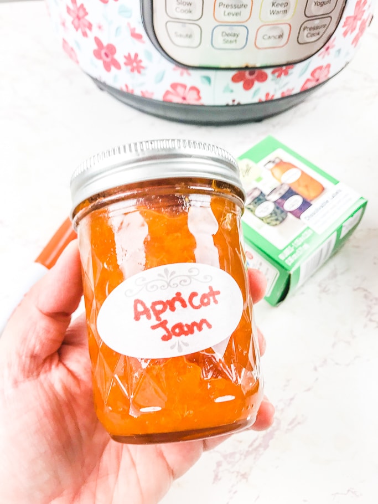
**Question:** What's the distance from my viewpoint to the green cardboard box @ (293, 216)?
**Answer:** 32.2 centimetres

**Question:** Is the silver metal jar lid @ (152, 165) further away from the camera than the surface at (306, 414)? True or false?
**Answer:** false

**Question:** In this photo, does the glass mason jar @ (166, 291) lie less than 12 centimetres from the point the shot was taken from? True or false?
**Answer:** false

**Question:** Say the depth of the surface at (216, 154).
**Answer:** 25.8 centimetres

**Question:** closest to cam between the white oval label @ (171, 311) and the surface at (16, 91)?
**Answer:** the white oval label @ (171, 311)

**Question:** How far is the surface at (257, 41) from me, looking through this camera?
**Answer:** 29.3 centimetres

